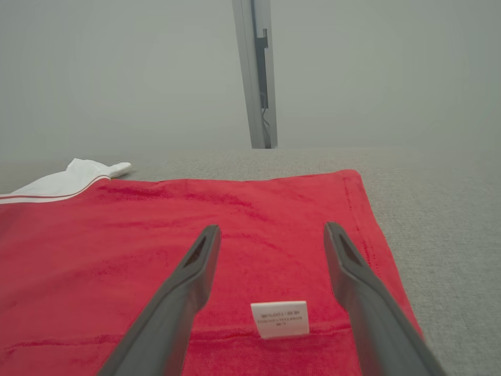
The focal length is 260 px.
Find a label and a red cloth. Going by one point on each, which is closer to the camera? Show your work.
Label: at (281, 316), depth ≈ 12.3 cm
Red cloth: at (77, 255), depth ≈ 20.5 cm
Depths: 12.3 < 20.5
Answer: label
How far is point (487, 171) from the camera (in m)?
0.277
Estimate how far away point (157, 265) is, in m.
0.188
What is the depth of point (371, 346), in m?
0.063
